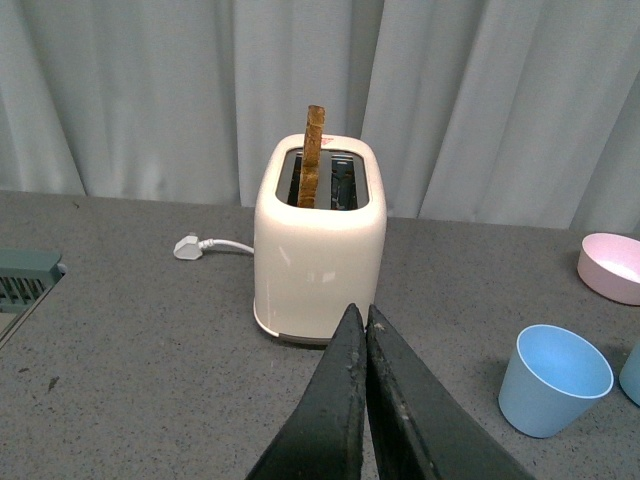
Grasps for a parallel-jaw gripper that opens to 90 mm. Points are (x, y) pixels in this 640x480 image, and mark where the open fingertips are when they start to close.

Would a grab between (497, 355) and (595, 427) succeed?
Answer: Yes

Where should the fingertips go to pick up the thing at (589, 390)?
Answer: [[503, 348], [606, 411]]

